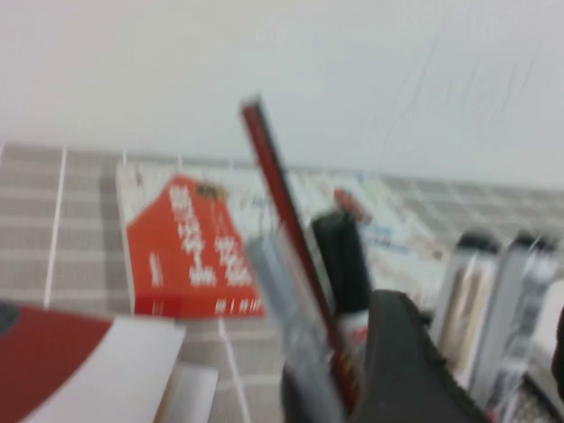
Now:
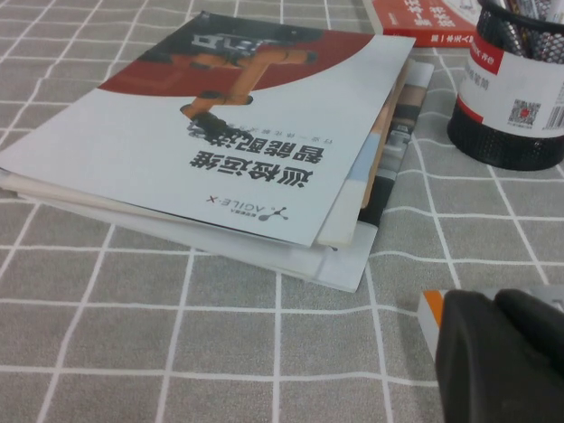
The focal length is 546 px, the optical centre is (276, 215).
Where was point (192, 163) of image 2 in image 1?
out of view
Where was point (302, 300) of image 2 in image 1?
out of view
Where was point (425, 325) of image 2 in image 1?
out of view
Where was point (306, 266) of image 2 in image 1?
out of view
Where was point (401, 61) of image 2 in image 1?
[156, 397]
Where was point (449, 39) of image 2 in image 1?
[243, 306]
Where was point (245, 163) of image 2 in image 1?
out of view
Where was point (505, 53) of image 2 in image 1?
out of view
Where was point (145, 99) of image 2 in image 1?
out of view
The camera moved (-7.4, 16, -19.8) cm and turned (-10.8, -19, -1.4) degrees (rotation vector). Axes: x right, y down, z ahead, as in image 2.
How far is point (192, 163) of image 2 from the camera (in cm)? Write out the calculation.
In image 1: out of view, so can't triangulate
Depth by eye: about 34.7 cm
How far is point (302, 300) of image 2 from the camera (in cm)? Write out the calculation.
In image 1: out of view, so can't triangulate
Depth by eye: about 28.2 cm
